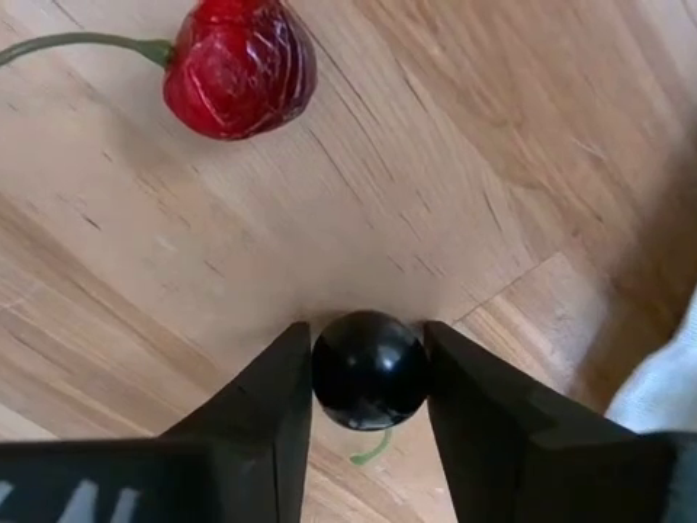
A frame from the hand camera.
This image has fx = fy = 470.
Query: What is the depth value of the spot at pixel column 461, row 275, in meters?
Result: It's about 0.107m away.
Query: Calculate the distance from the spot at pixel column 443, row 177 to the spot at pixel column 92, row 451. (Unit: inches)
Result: Straight line: 3.1in.
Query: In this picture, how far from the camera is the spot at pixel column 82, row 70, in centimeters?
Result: I'd say 8.4cm.
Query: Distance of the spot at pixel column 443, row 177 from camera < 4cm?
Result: no
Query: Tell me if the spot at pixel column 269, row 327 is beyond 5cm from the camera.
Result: yes
